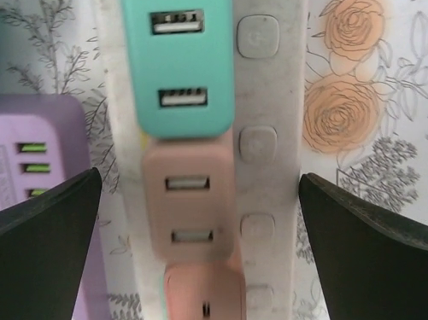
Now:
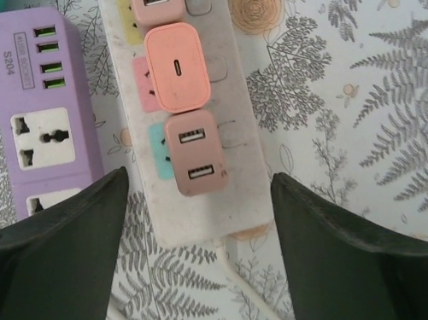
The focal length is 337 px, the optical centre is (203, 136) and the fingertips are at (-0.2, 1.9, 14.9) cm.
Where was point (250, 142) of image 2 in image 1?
[281, 310]
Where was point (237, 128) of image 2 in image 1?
[269, 295]
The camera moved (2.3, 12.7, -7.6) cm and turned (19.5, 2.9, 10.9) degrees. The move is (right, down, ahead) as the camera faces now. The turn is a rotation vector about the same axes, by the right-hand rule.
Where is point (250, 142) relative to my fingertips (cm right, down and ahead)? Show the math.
Same point in image 1: (281, 310)
Lens distortion: small
Corrected for the turn = (281, 310) rotated by (-19.5, -2.9, -10.9) degrees = (335, 465)
Disparity in y = 465 - 142 = 323 px
Pixels from centre = 465 - 136 = 329 px
Depth = (focal length · move down - pixels from centre · move ahead) / disparity = (337 · 12.7 - 329 · (-7.6)) / 323 = (4279.9 - (-2500.4)) / 323 = 6780.3 / 323 = 21.0 cm
Right of the camera = (x - centre x) · depth / focal length = (250 - 203) · 21.0 / 337 = 2.9 cm
Down from the camera = (y - centre y) · depth / focal length = (142 - 136) · 21.0 / 337 = 0.4 cm
From the fingertips = (right, down, depth) - fingertips = (2.9, 0.4, 21.0) - (-0.2, 1.9, 14.9) = (3.1, -1.5, 6.1) cm
Between the fingers? no
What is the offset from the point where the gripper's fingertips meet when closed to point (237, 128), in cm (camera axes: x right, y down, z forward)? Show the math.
Same point in image 1: (269, 295)
Lens distortion: small
Corrected for the turn = (269, 295) rotated by (-19.5, -2.9, -10.9) degrees = (315, 446)
Disparity in y = 446 - 128 = 318 px
Pixels from centre = 446 - 136 = 310 px
Depth = (focal length · move down - pixels from centre · move ahead) / disparity = (337 · 12.7 - 310 · (-7.6)) / 318 = (4279.9 - (-2356)) / 318 = 6635.9 / 318 = 20.9 cm
Right of the camera = (x - centre x) · depth / focal length = (237 - 203) · 20.9 / 337 = 2.1 cm
Down from the camera = (y - centre y) · depth / focal length = (128 - 136) · 20.9 / 337 = -0.5 cm
From the fingertips = (right, down, depth) - fingertips = (2.1, -0.5, 20.9) - (-0.2, 1.9, 14.9) = (2.3, -2.4, 6.0) cm
Between the fingers? no
